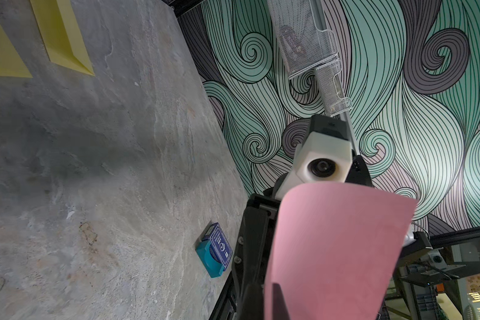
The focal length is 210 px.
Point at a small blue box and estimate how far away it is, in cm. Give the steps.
Position in the image: (214, 250)
Endpoints: (205, 233), (224, 269)
Size in pixels = √((224 − 205)² + (269 − 233)²) = 41 px
Physical size ≈ 8.9 cm
Distance = focal length × physical size ÷ size in pixels = 210 × 8.9 ÷ 41 = 45.6 cm
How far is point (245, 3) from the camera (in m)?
0.668
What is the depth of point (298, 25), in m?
0.592
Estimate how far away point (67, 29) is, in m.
0.305
